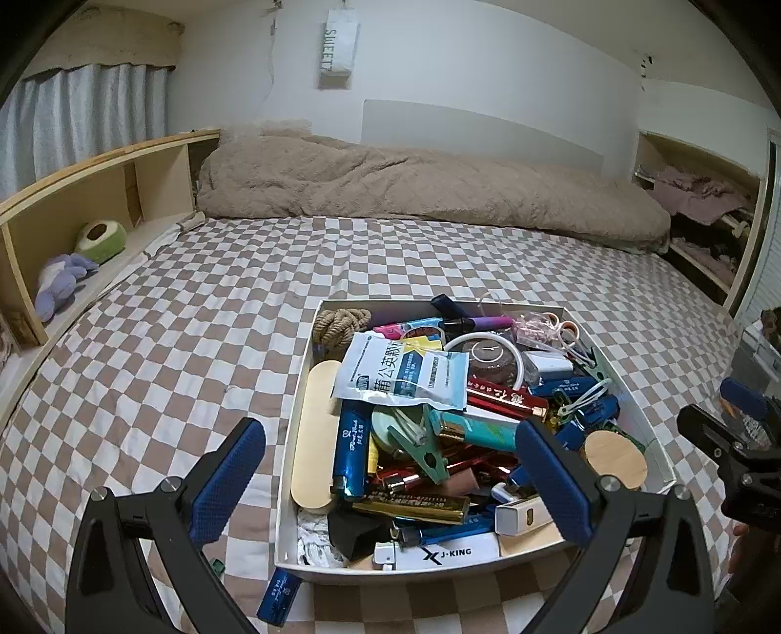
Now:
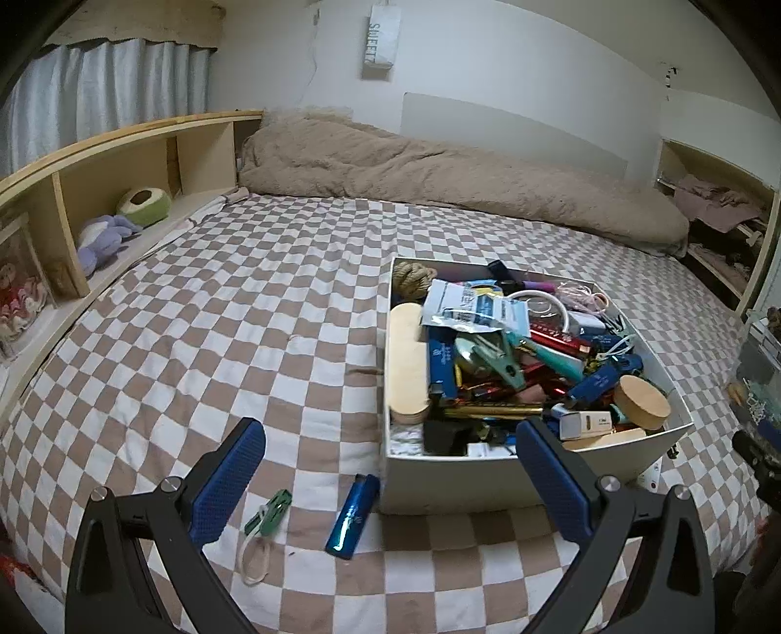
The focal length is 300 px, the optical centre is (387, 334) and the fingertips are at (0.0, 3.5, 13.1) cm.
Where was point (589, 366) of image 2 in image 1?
[550, 424]
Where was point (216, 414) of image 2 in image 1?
[155, 476]
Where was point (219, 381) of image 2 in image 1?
[158, 441]
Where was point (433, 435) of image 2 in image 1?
[337, 533]
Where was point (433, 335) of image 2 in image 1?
[348, 407]
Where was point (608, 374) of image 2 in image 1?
[570, 439]
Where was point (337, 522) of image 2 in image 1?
[266, 593]
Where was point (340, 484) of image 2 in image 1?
[270, 553]
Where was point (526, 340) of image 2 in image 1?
[452, 419]
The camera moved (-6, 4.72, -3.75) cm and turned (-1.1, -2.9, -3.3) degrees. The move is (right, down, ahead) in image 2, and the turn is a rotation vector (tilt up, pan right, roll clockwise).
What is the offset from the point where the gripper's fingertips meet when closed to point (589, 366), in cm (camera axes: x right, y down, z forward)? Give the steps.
Match in image 1: (550, 424)
Lens distortion: too large to triangulate
Depth ~ 24.0 cm
Right of the camera ~ 19.5 cm
Down from the camera ~ 3.1 cm
Offset = (right, down, depth) - fingertips = (19.5, 3.1, 24.0) - (0.0, 3.5, 13.1) = (19.5, -0.4, 10.9) cm
Would the fingertips close on that exact spot? no
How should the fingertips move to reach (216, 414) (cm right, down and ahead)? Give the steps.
Match in image 1: (155, 476)
Lens distortion: too large to triangulate
Depth ~ 26.9 cm
Right of the camera ~ -17.8 cm
Down from the camera ~ 8.3 cm
Offset = (right, down, depth) - fingertips = (-17.8, 8.3, 26.9) - (0.0, 3.5, 13.1) = (-17.8, 4.8, 13.8) cm
Would the fingertips close on that exact spot? no
